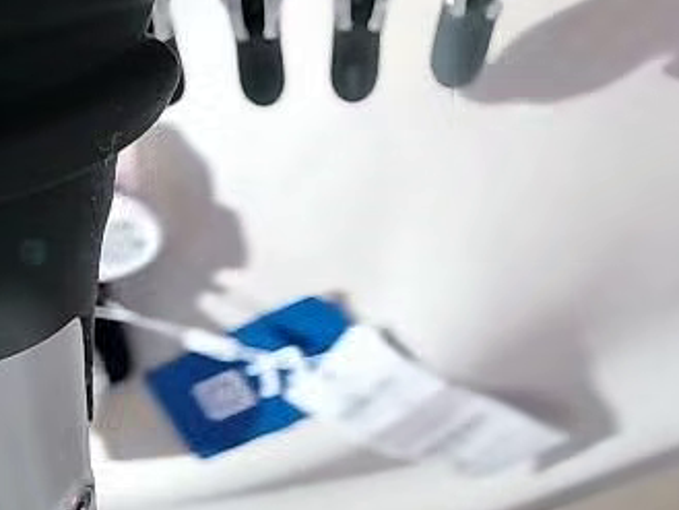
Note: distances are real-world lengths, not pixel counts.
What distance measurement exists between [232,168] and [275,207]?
2.5 cm

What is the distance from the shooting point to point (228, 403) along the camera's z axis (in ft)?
0.913

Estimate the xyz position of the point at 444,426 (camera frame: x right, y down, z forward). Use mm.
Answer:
(41, 67, 264)

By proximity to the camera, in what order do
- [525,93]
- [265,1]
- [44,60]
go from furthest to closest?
[525,93] → [265,1] → [44,60]

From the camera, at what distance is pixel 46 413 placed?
0.067 metres

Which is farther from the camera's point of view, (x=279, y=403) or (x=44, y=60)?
(x=279, y=403)

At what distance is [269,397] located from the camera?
0.890 feet

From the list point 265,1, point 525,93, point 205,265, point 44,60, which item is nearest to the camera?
point 44,60

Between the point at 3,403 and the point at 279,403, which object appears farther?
the point at 279,403

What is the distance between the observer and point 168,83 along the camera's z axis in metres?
0.066

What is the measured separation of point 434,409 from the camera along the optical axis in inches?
10.16

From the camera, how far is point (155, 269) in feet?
0.874

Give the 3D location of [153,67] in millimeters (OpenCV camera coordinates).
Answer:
(-18, -19, 63)

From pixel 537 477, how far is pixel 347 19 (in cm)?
22.0

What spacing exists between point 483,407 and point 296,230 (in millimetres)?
99

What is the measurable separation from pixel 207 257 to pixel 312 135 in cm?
6.8

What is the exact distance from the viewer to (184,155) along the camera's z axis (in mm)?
263

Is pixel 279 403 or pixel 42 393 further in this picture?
pixel 279 403

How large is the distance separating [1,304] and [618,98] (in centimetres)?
18.4

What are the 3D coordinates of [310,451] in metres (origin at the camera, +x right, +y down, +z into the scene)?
(-0.012, 0.083, 0.277)

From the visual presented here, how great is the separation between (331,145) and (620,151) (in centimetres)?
9.0

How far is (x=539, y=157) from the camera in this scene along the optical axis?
8.22 inches

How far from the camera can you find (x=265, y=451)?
28.4 cm
